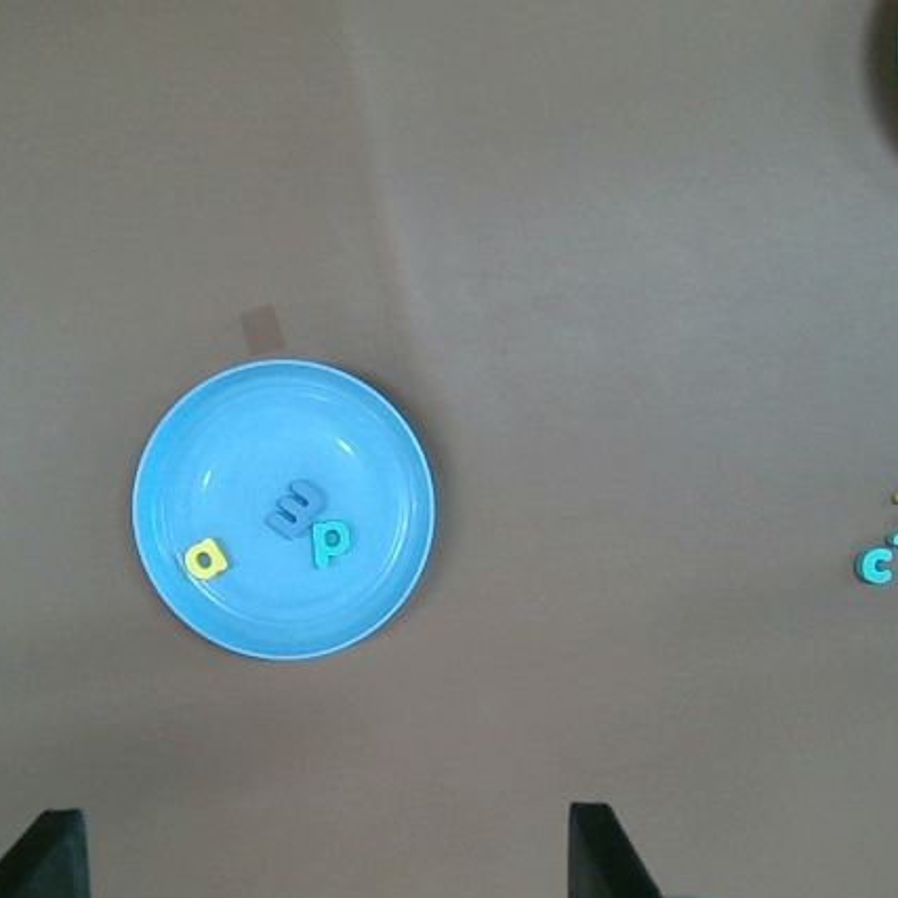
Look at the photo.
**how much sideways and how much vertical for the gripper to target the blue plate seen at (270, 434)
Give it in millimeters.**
left: 66, then up: 82

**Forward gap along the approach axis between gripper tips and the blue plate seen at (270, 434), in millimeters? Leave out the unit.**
394

